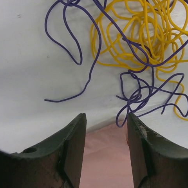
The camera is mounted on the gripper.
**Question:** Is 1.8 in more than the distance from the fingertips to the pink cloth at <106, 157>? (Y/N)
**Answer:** N

